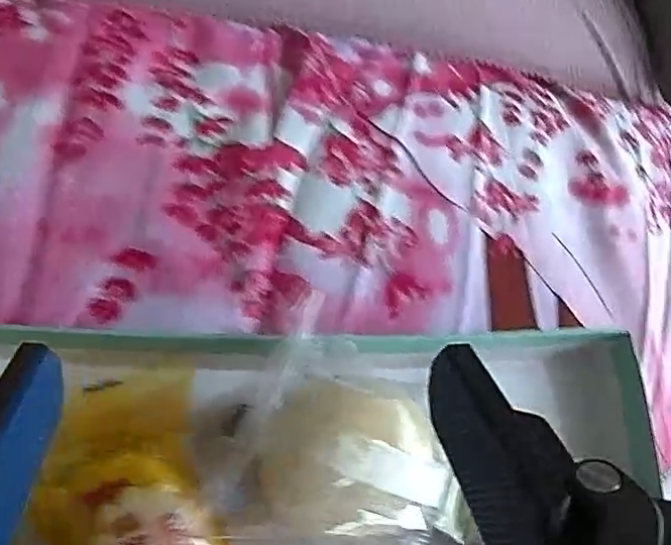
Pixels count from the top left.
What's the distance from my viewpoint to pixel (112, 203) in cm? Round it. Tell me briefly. Roughly 23 cm.
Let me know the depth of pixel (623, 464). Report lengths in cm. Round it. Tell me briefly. Looks like 27 cm.
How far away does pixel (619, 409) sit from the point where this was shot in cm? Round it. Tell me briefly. Looks like 28 cm.
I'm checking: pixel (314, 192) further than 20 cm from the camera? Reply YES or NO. YES
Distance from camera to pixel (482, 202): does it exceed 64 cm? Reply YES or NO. NO
